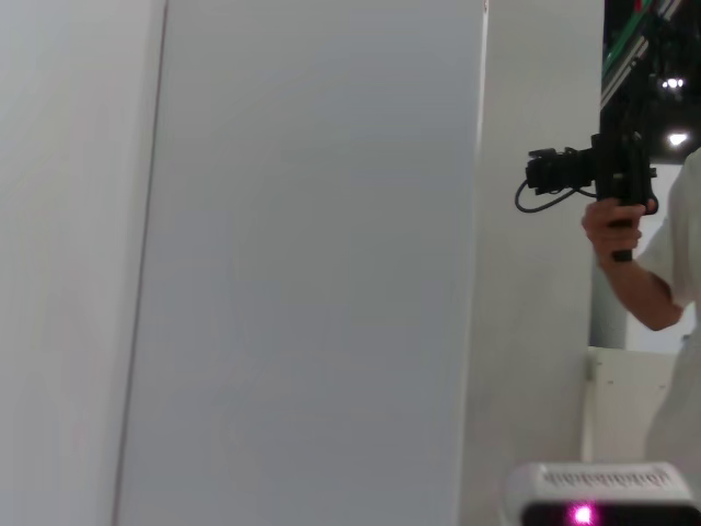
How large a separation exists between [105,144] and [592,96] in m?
1.365

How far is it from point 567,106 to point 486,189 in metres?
0.288

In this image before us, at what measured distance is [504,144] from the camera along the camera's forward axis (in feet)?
5.657

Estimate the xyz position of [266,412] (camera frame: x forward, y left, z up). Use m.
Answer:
(0.759, 0.087, -0.167)

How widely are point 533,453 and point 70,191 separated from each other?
4.434ft

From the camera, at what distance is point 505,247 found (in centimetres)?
170.4

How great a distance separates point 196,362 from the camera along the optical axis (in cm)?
77.4

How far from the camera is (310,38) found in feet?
2.575

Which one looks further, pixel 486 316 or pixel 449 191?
pixel 486 316

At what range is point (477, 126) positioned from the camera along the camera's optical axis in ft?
2.468

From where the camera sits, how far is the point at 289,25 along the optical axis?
0.790 metres

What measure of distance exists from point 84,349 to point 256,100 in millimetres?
340

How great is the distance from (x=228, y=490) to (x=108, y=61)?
0.484 metres

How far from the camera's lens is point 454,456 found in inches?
28.82

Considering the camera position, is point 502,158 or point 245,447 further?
point 502,158

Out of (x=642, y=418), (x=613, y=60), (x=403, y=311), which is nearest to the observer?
(x=403, y=311)

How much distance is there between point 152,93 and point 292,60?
0.565 ft

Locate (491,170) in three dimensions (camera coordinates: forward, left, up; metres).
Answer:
(1.724, -0.381, 0.247)

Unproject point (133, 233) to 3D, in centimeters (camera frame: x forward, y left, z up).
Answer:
(77.1, 24.2, 3.7)

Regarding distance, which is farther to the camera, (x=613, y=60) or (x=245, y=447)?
(x=613, y=60)

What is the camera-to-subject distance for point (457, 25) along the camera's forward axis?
2.498ft

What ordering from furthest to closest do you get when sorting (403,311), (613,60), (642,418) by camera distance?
1. (613,60)
2. (642,418)
3. (403,311)

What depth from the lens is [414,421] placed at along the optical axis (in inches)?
29.06
